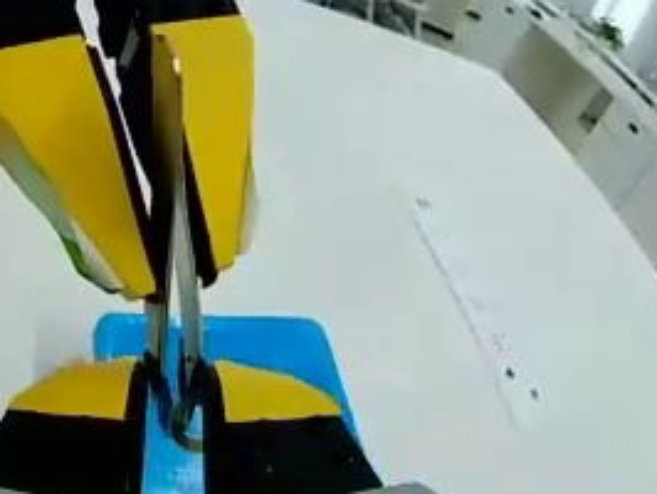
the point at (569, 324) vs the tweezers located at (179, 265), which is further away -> the point at (569, 324)
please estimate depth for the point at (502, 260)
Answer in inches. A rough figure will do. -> 22 inches
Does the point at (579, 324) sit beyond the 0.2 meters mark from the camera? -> yes
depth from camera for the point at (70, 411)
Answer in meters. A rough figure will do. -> 0.08 meters
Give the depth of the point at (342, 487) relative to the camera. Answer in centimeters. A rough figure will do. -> 7 centimeters
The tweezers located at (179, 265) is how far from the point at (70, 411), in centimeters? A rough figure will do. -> 3 centimeters
